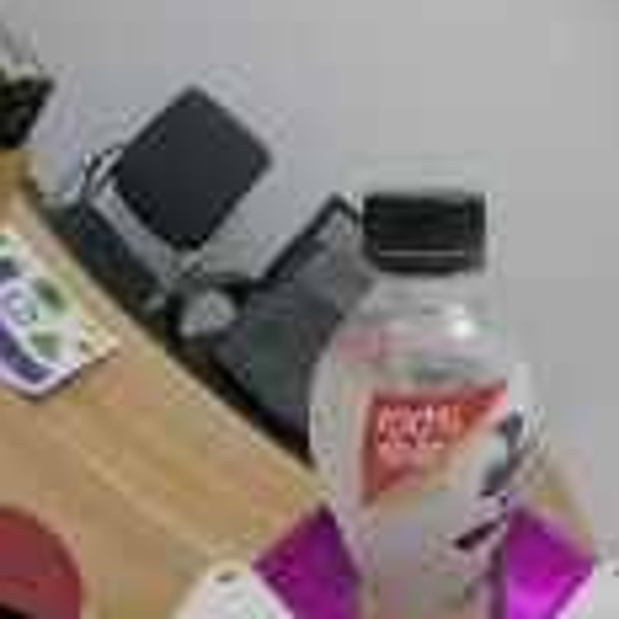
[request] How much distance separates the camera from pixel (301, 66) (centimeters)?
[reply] 137.1 centimeters.
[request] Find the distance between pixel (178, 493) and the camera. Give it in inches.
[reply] 14.2 inches.
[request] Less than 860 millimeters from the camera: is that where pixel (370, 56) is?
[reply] No.
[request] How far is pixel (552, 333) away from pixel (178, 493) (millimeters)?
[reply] 1532 millimeters.
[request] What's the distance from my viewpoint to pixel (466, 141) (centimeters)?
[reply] 137.7 centimeters.
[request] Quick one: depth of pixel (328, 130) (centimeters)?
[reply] 143.0 centimeters.
